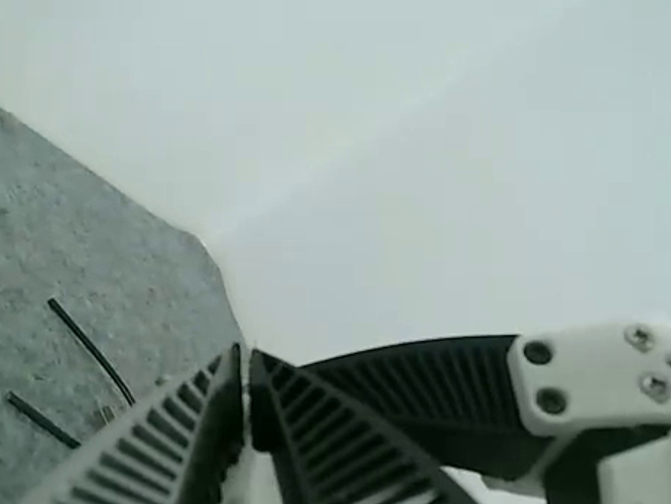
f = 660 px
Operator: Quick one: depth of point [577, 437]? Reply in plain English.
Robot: Roughly 13.6 centimeters.
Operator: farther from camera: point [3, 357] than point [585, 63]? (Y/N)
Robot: N
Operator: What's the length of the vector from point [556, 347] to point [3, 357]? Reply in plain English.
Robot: About 29.6 centimeters, straight-line.
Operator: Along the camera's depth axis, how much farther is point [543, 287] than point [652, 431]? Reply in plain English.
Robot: Point [543, 287] is farther by 50.1 centimeters.
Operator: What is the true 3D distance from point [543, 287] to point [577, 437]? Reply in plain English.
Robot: About 51.9 centimeters.
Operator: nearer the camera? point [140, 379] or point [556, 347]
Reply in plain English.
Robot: Point [556, 347] sits closer.
